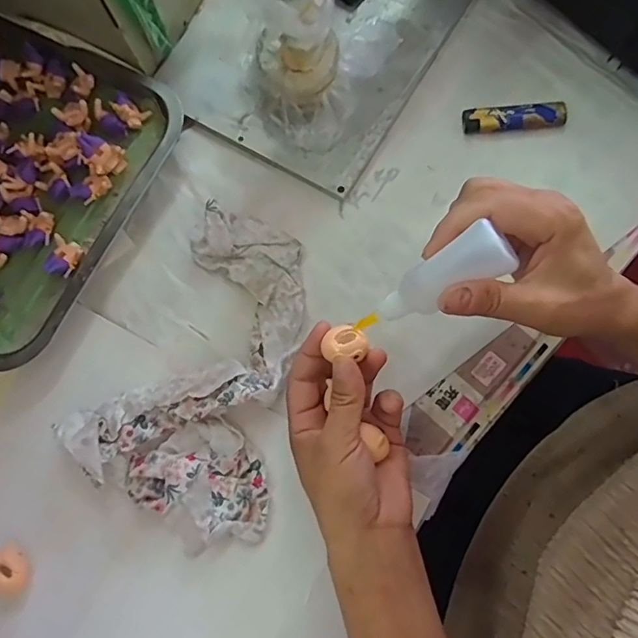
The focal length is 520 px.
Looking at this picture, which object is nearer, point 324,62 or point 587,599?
point 587,599

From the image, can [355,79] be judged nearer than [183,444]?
No

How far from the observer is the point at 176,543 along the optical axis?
36.9cm

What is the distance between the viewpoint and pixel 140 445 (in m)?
0.375

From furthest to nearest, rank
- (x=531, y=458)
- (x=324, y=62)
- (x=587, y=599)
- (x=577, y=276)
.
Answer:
(x=531, y=458)
(x=324, y=62)
(x=587, y=599)
(x=577, y=276)

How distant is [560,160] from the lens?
416 millimetres

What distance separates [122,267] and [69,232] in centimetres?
5.3

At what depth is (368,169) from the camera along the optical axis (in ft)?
1.420

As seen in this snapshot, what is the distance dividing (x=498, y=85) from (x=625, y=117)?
103 mm

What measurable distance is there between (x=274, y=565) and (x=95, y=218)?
11.96 inches

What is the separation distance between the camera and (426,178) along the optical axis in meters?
0.423

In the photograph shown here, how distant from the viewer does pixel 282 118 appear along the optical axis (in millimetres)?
422

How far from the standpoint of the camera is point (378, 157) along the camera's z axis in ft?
1.421

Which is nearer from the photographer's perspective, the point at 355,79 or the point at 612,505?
the point at 612,505

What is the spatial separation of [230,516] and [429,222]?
0.268 metres

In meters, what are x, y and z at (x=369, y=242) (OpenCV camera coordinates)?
(0.040, -0.061, 0.415)

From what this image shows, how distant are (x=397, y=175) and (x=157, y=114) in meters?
0.205

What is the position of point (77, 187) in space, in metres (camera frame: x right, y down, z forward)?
(-0.193, -0.105, 0.416)

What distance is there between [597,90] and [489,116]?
0.306 feet

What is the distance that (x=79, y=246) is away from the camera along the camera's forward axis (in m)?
0.410

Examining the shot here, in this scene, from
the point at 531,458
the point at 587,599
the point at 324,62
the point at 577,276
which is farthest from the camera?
the point at 531,458

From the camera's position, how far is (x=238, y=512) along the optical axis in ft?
1.189

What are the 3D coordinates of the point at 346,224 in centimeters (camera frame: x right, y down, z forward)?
(2.2, -7.6, 41.9)
